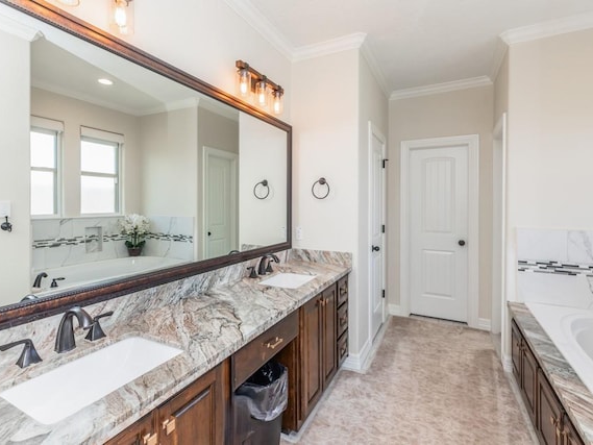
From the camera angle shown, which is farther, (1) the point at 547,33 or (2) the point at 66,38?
(1) the point at 547,33

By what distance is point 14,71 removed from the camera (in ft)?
3.42

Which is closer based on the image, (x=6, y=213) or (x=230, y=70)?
(x=6, y=213)

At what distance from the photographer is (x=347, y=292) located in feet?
8.83

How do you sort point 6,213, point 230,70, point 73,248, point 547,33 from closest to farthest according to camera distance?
point 6,213, point 73,248, point 230,70, point 547,33

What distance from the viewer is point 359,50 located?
266 cm

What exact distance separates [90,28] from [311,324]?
5.98ft

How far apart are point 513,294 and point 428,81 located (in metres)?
2.30

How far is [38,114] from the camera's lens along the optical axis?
1110 millimetres

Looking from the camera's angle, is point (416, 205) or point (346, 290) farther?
point (416, 205)

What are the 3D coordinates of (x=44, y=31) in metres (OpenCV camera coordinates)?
(-0.90, -0.68, 1.12)

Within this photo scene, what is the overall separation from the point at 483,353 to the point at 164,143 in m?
3.20

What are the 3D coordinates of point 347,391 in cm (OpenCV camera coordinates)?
(37, 125, 241)

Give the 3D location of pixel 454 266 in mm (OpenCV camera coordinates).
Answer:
(1795, 497, 3756)

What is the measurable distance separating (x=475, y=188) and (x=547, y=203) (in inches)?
42.9

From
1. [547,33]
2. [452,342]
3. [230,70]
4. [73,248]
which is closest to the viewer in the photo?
[73,248]

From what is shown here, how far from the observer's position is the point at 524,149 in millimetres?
2578

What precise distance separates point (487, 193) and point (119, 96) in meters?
3.54

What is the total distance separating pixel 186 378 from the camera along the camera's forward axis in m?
0.99

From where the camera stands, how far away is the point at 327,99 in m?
2.77

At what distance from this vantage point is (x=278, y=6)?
87.1 inches

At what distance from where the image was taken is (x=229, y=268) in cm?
212

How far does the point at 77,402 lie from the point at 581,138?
10.9 feet
